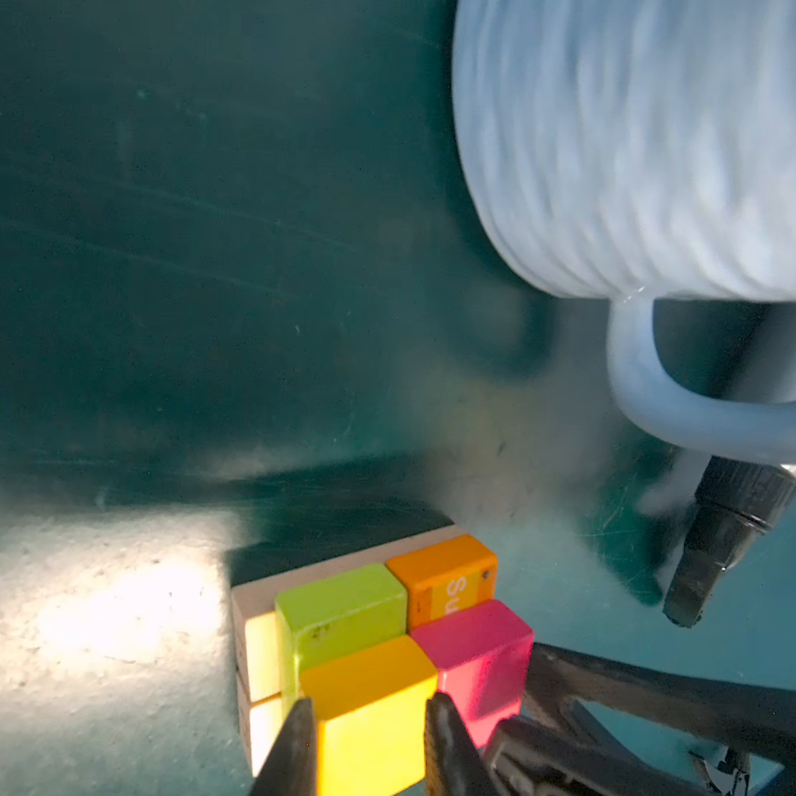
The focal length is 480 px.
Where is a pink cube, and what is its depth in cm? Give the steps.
Location: (476, 643)
Opposite edges: (459, 611), (513, 714)
Size in pixels = sqrt((513 - 459)^2 + (714 - 611)^2) = 116 px
Actual size ≈ 3.1 cm
Distance from the camera = focal length * actual size / size in pixels = 480 * 3.1 / 116 = 12.8 cm
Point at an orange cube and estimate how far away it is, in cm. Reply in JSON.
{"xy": [447, 574], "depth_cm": 12.9}
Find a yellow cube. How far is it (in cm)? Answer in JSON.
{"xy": [371, 691], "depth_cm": 11.0}
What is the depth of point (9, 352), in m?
0.090
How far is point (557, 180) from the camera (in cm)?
9.5
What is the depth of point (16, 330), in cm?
8.9
